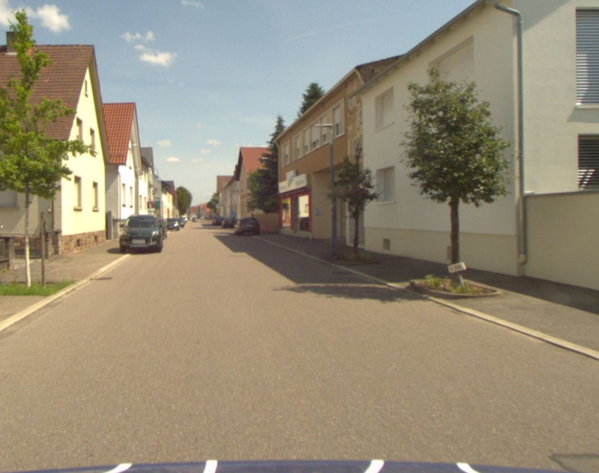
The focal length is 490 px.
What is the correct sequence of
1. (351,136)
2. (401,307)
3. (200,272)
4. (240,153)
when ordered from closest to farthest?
1. (401,307)
2. (200,272)
3. (351,136)
4. (240,153)

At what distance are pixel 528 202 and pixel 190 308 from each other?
25.1ft

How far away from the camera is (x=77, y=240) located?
19678 millimetres

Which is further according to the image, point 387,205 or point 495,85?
point 387,205

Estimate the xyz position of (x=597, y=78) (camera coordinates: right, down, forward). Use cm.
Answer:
(635, -352, 1211)

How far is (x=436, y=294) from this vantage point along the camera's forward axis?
33.8 feet

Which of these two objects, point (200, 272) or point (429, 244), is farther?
point (429, 244)

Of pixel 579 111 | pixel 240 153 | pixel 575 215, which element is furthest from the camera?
pixel 240 153

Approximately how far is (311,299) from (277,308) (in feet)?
4.15

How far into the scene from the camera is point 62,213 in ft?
58.2

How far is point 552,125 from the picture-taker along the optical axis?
11.8 meters

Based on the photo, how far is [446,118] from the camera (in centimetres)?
1005

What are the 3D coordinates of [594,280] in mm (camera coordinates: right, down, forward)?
(5009, 746, 9796)

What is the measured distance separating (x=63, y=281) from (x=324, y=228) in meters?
19.3

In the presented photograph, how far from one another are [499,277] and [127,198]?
27001 mm

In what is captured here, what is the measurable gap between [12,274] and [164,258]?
677 cm

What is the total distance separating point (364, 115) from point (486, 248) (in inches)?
371

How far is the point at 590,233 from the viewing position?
9.85 metres

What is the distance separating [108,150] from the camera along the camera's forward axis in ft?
84.1

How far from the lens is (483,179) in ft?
32.6

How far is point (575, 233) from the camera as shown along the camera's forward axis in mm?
10204

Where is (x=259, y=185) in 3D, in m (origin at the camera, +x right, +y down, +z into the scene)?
(-4.75, -5.33, 51.22)

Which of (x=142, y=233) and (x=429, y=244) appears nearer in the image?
(x=429, y=244)
